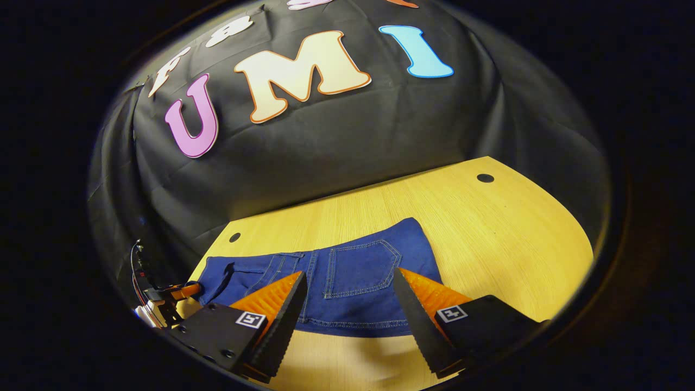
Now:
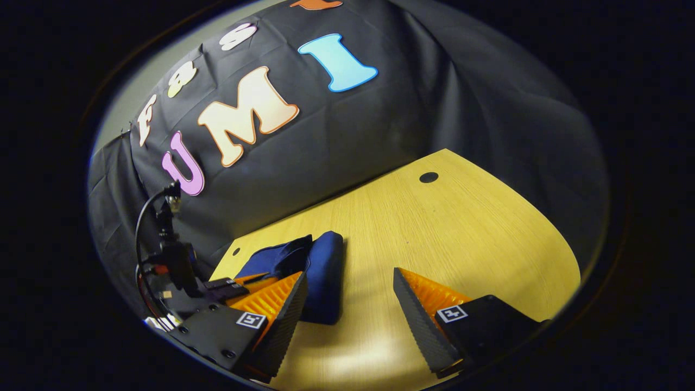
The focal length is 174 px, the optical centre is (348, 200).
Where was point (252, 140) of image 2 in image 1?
[303, 97]
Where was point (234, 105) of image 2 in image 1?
[292, 57]
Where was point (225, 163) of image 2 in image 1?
[255, 118]
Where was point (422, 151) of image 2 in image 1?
[468, 155]
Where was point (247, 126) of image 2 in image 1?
[302, 81]
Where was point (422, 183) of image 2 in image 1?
[481, 182]
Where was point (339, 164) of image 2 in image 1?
[397, 148]
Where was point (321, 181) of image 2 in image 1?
[372, 162]
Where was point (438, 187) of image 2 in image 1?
[498, 187]
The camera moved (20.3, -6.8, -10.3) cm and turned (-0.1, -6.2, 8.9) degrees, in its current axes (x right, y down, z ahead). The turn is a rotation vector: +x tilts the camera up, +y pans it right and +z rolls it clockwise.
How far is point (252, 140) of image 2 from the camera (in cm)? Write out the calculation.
In image 1: (303, 97)
Lens distortion: too large to triangulate
Estimated depth ≈ 50.9 cm
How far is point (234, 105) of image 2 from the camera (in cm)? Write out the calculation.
In image 1: (292, 57)
Lens distortion: too large to triangulate
Estimated depth ≈ 43.0 cm
